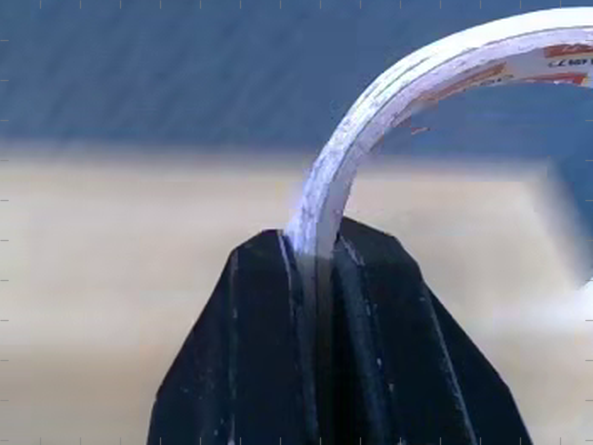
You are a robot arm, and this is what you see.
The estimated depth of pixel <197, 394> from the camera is 6.4 cm.
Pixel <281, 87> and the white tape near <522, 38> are 25.6 cm apart.
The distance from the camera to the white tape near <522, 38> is 8.5 cm.
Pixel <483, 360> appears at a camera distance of 7.0 cm.
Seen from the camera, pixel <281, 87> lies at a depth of 33.4 cm.
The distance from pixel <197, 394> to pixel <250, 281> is 1.5 cm.
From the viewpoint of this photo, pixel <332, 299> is 8.2 cm away.
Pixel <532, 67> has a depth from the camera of 9.1 cm.
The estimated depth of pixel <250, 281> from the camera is 7.4 cm.
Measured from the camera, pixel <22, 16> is 27.6 cm away.
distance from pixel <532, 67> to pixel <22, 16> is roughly 24.7 cm
